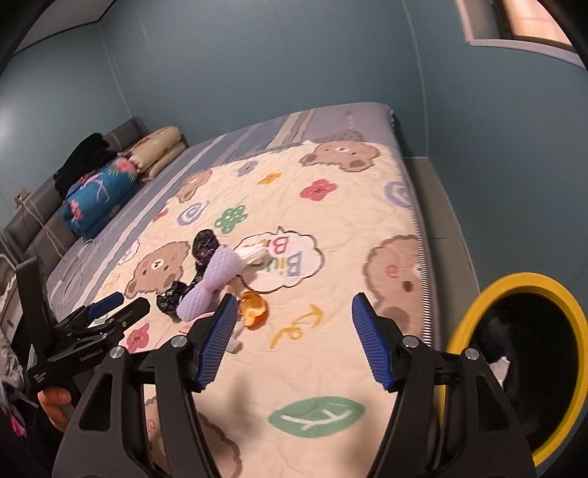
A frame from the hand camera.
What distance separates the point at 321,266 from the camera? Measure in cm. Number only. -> 35.4
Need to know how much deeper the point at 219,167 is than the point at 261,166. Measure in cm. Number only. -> 13.6
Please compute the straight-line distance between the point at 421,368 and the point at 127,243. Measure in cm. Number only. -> 104.6
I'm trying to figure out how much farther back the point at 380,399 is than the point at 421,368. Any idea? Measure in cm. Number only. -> 12.0
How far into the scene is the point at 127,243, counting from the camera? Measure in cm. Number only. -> 77.4
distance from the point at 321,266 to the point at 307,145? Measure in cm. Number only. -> 48.7
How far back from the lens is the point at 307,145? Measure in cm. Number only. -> 69.5
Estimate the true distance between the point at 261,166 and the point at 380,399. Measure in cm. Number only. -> 68.3
